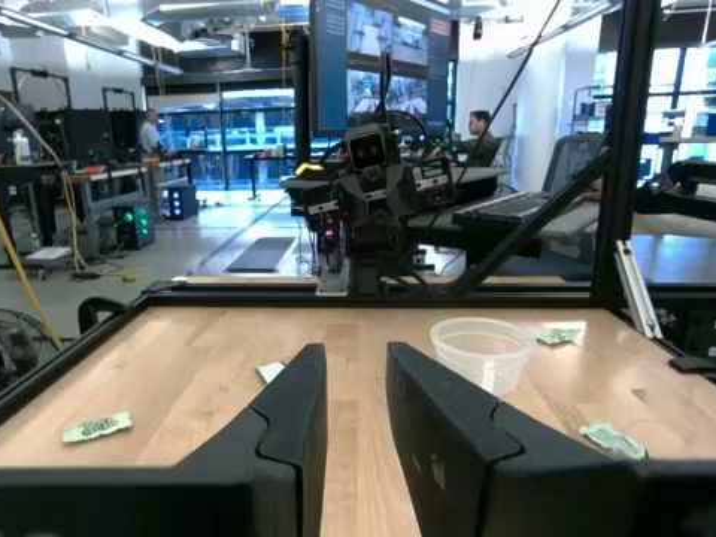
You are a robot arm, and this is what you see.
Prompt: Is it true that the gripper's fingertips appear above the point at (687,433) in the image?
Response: Yes.

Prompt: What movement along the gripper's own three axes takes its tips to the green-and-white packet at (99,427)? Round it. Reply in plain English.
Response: To land the fingertips on the green-and-white packet at (99,427), translate the gripper 21 centimetres to the left, 24 centimetres down and 28 centimetres forward.

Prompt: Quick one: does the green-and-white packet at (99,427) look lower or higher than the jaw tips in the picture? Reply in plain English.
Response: The green-and-white packet at (99,427) is lower in the picture.

